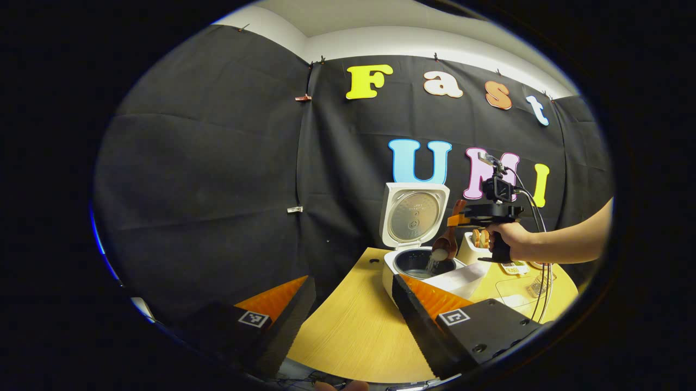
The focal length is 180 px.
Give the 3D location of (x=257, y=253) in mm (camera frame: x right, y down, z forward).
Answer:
(-415, 280, 681)

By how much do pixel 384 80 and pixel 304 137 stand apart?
63.2 centimetres

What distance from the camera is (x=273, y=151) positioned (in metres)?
0.754

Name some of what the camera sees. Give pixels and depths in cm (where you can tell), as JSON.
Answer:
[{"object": "brown wooden spoon", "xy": [448, 242]}, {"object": "white rice cooker", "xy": [389, 266], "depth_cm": 47.6}, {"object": "dark inner pot", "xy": [416, 263], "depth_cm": 57.2}, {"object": "white box", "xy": [465, 277], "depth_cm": 31.7}]

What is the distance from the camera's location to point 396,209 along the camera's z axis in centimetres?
52.1

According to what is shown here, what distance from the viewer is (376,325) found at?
35.2cm

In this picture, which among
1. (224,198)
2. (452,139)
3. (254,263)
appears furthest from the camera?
(452,139)

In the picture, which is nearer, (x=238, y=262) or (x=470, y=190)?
(x=238, y=262)

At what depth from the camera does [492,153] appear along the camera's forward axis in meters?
0.679

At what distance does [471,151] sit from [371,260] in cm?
82.5

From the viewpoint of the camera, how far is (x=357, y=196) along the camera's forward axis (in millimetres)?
928

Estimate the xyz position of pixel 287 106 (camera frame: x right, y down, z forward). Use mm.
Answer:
(-332, -580, 787)

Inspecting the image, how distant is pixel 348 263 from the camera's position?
1020mm

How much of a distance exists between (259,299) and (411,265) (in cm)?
60.4

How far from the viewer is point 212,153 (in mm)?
467

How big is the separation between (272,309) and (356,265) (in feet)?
2.298

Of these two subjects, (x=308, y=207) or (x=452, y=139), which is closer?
(x=452, y=139)

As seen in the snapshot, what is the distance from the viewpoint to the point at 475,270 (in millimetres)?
333
